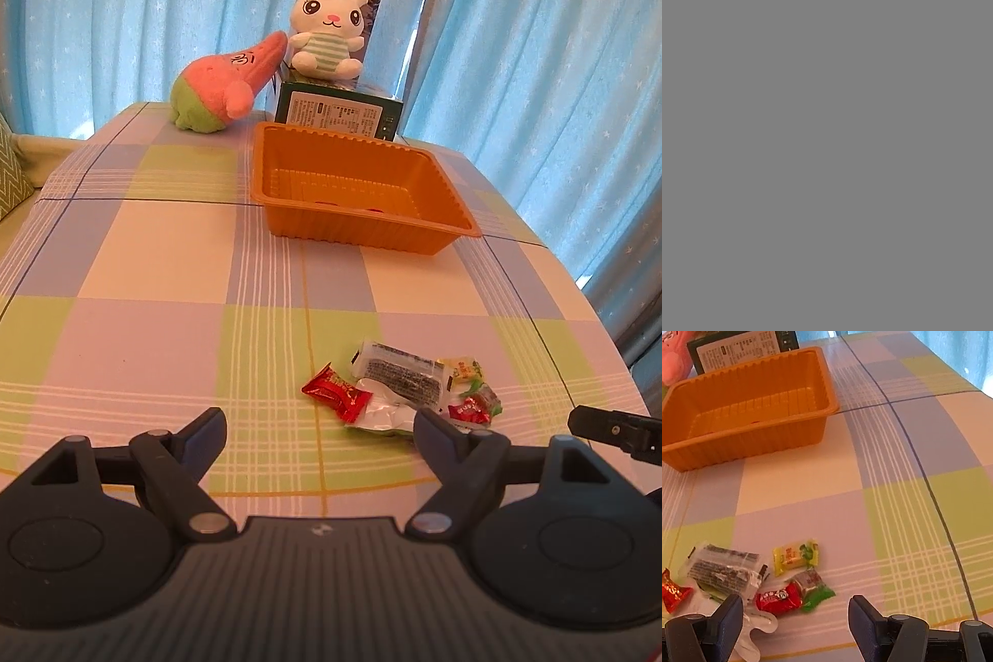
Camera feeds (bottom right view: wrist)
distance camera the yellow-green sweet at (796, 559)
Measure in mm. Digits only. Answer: 296
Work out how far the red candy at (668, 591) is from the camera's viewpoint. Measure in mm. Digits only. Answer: 284
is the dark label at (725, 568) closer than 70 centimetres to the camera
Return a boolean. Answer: True
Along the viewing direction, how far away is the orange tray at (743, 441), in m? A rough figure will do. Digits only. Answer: 0.41
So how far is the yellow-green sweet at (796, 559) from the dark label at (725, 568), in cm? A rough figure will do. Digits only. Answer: 7
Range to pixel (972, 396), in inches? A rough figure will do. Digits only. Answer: 19
